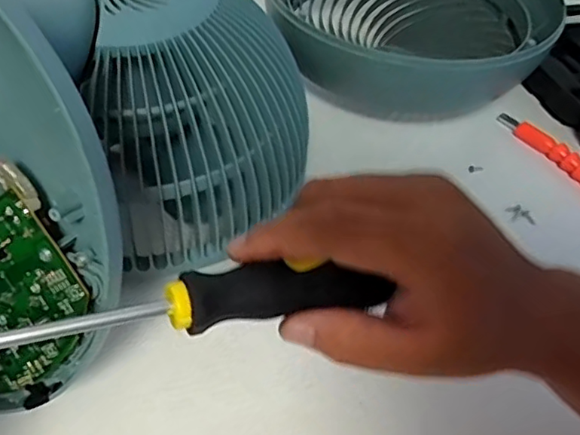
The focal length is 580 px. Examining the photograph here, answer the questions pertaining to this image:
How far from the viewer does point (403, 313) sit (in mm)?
214

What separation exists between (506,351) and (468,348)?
0.056ft

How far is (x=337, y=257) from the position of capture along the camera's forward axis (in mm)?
196

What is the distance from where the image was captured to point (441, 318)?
0.668ft

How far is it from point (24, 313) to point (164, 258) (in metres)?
0.117

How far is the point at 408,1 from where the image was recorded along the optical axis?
2.072 ft

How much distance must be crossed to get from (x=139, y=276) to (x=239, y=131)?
4.95 inches

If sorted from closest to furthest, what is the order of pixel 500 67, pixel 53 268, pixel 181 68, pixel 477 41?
pixel 53 268, pixel 181 68, pixel 500 67, pixel 477 41

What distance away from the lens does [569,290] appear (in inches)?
9.72

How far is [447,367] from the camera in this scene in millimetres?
218

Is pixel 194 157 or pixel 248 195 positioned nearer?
pixel 194 157

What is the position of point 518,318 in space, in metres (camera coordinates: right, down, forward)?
(0.082, 0.036, 0.214)

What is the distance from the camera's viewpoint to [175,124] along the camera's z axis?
1.249 ft

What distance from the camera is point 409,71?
460 millimetres

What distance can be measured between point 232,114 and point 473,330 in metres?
0.246

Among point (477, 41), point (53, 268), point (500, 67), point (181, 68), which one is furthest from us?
point (477, 41)

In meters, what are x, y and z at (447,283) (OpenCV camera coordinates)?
(0.052, 0.022, 0.198)

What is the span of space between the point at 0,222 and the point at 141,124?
0.497 ft

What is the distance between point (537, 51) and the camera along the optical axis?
0.454 metres

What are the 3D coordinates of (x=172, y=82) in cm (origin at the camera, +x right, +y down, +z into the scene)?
(-7.7, -8.8, 36.9)

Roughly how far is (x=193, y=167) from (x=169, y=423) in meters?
0.170

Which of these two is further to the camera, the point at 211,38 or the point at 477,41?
the point at 477,41

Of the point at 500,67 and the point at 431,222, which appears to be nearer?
the point at 431,222
